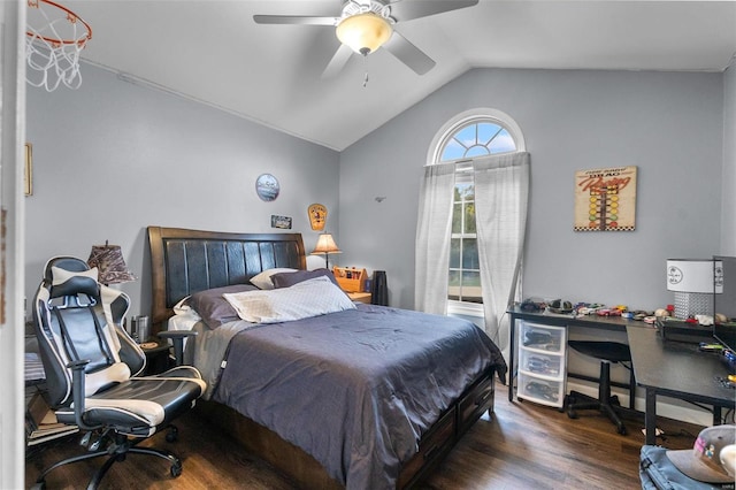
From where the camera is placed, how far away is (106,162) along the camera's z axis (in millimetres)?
2662

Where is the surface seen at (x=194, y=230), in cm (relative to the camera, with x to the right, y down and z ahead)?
(-163, -14, 319)

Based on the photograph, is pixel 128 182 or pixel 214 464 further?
pixel 128 182

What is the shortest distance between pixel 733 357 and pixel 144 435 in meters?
3.11

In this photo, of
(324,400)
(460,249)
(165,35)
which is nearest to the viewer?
(324,400)

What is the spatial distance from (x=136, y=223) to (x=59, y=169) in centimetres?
61

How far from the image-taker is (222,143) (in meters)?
3.42

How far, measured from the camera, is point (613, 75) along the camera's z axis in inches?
117

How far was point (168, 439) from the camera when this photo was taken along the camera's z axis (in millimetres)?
2281

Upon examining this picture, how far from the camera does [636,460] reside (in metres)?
2.16

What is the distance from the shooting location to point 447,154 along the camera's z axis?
13.1ft

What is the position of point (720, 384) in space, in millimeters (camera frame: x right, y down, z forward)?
(1572, 623, 1508)

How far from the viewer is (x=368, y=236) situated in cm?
452

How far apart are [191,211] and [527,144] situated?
11.0 feet

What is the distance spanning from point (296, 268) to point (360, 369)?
8.35 ft

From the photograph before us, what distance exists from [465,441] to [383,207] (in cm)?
278

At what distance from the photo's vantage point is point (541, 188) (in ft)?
10.9

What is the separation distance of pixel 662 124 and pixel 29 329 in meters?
4.94

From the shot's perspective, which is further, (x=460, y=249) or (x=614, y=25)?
(x=460, y=249)

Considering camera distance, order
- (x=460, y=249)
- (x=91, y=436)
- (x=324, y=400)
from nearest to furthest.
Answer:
(x=324, y=400), (x=91, y=436), (x=460, y=249)

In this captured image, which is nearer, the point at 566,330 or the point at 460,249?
the point at 566,330

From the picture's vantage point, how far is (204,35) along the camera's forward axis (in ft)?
8.38

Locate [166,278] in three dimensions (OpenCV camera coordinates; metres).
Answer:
(-1.75, 0.29, 2.93)
